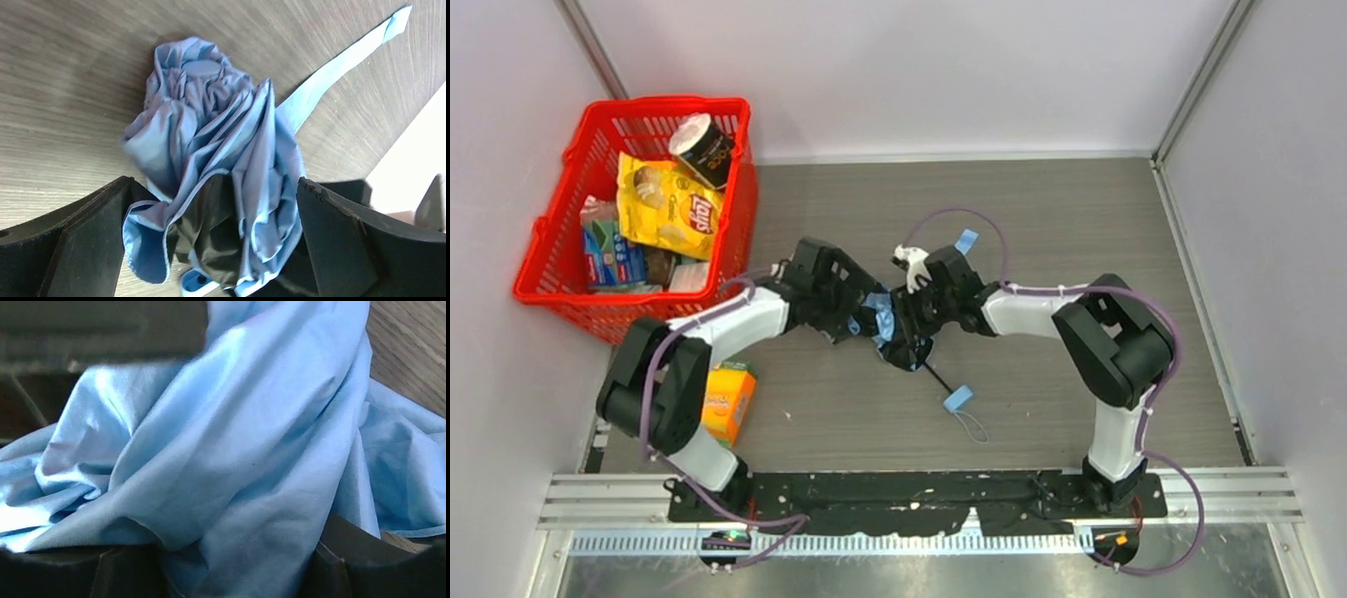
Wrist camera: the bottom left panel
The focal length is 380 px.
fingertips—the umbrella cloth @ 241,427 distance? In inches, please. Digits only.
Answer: 2.4
